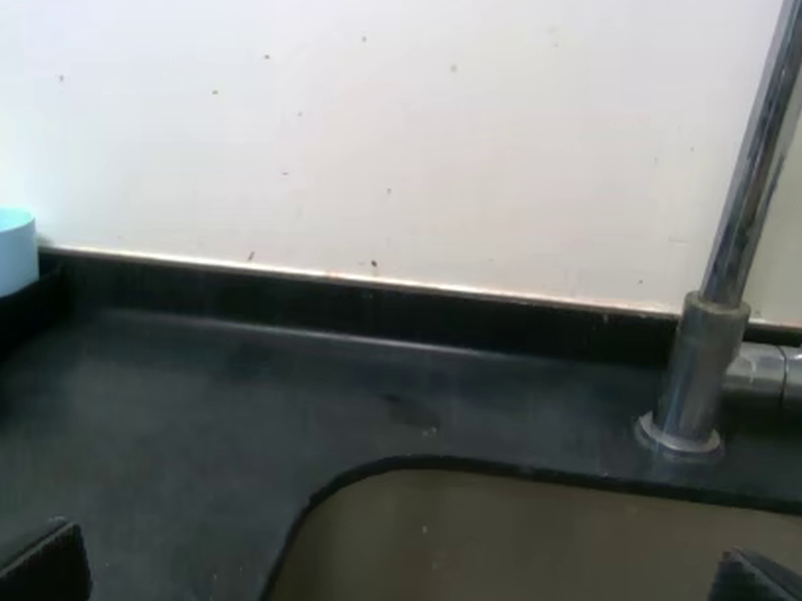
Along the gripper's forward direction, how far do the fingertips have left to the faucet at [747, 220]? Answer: 27.0 centimeters
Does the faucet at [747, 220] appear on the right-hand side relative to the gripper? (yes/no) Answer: Yes
